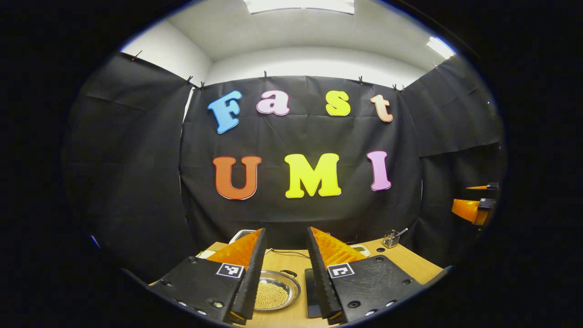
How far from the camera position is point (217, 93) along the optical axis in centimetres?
89.2

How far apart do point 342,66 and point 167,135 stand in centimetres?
155.5

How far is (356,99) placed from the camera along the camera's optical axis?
89.3cm

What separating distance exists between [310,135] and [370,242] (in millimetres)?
812

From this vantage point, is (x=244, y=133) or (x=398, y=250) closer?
(x=398, y=250)

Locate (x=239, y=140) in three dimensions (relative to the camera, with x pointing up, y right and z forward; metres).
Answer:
(0.183, -0.309, 0.849)

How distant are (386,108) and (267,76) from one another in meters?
1.019

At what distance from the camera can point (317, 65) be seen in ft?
3.317

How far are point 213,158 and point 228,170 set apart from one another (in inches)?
5.46

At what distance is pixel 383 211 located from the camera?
0.781 meters

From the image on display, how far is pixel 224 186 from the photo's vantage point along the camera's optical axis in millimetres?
807

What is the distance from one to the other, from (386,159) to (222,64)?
184.5 centimetres

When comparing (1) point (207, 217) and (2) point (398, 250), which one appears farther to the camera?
(1) point (207, 217)

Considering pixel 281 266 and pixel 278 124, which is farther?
pixel 278 124

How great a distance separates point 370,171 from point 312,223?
0.505 m

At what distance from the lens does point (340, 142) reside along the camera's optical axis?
2.823ft

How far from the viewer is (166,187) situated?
641 mm

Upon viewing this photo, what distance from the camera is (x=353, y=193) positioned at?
80.3 centimetres

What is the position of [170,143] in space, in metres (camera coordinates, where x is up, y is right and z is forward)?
(0.168, -0.772, 0.699)

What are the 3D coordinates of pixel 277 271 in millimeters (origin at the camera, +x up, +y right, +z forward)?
(-519, -56, 480)

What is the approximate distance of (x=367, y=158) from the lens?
2.709 feet
